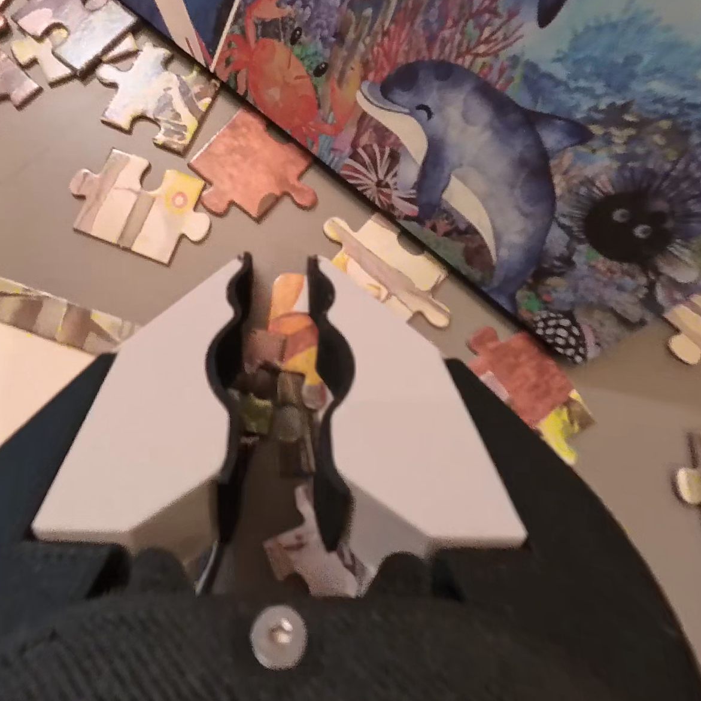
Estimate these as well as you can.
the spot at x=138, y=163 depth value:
15.0 cm
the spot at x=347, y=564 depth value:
14.7 cm
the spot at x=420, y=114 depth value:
13.7 cm
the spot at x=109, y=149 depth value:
15.0 cm
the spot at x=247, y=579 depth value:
14.4 cm
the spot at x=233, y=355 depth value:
10.3 cm
